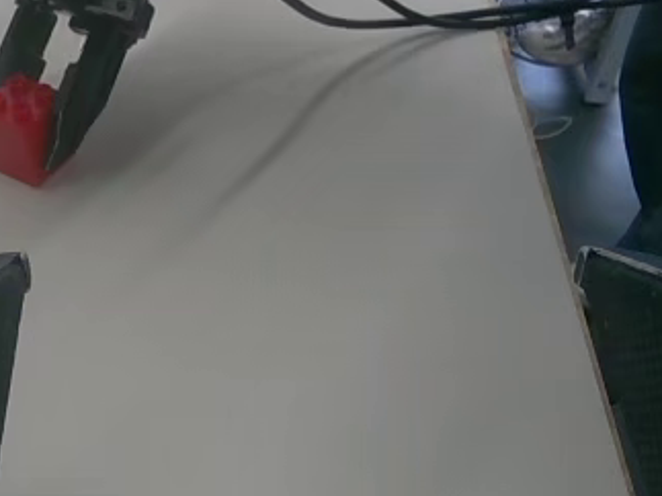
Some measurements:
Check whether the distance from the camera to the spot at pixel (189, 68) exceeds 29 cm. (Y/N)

Y

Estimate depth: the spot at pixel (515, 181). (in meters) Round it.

0.39

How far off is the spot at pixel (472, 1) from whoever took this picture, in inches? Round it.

19

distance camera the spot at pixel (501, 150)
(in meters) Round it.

0.41

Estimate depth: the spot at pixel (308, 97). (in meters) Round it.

0.42

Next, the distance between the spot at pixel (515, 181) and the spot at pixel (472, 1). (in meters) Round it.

0.15

